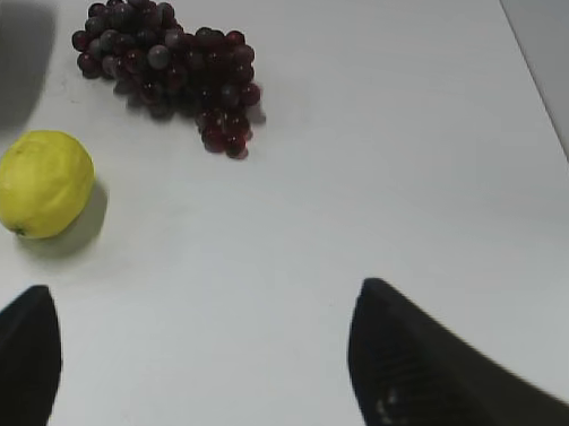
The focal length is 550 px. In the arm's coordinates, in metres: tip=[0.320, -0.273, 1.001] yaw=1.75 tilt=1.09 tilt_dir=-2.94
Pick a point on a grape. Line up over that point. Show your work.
Grape: pixel (166, 70)
Where the gripper would land: below the image
Offset right in the image ~ -0.037 m
Offset up in the image ~ 0.323 m
Image right, in the arm's axes = (cos(yaw), sin(yaw)) = (cos(1.75), sin(1.75)) = (-0.178, 0.984)
Image up, in the arm's axes = (-sin(yaw), cos(yaw)) = (-0.984, -0.178)
Move = offset right * image right + offset up * image up = -0.037 * (-0.178, 0.984) + 0.323 * (-0.984, -0.178) = (-0.311, -0.094) m
Target = tip + move = (0.320, -0.273) + (-0.311, -0.094) = (0.009, -0.367) m
Length of the move = sqrt((-0.311)**2 + (-0.094)**2) = 0.325 m
Lined up before the move (within 0.02 m)? 0.325 >= 0.02, so no
